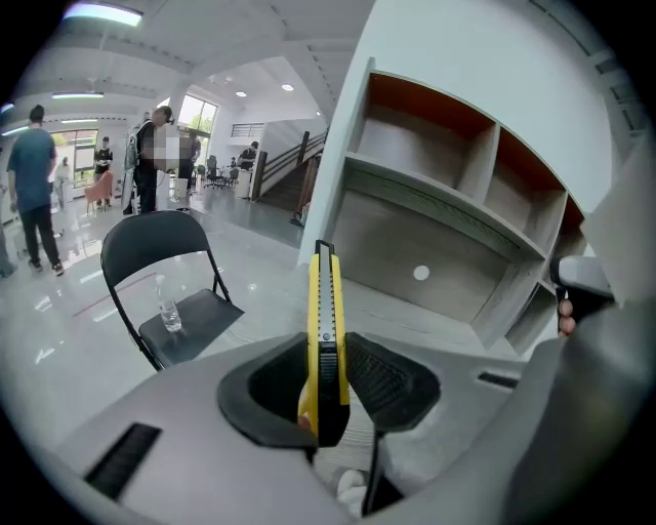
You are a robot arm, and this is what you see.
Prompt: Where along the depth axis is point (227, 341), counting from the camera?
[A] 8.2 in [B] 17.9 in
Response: A

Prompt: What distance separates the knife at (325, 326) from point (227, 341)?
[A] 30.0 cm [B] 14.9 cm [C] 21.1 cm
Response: C

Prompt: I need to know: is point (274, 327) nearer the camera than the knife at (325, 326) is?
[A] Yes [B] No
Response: B

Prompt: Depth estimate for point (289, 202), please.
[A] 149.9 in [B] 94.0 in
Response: A

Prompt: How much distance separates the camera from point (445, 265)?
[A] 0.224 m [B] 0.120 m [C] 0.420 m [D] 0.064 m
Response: C

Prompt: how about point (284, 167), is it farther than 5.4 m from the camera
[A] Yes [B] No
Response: B

